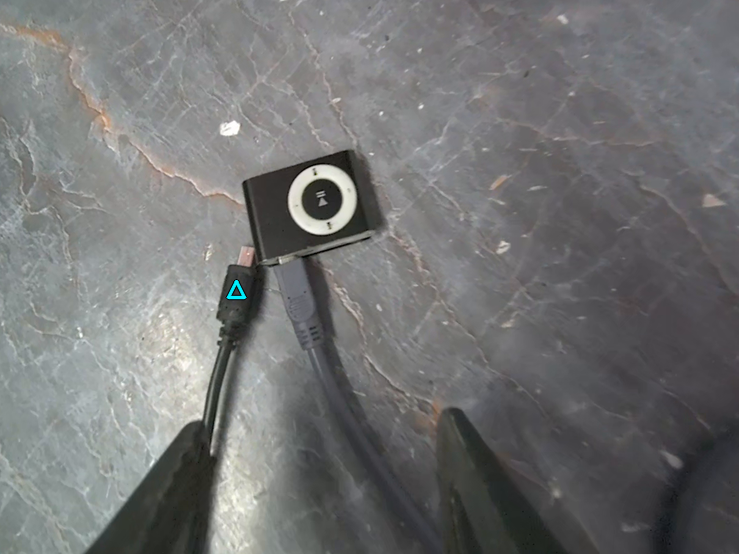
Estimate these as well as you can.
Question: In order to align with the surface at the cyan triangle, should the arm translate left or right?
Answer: Left

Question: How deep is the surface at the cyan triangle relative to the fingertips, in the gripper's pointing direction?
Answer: 50 mm

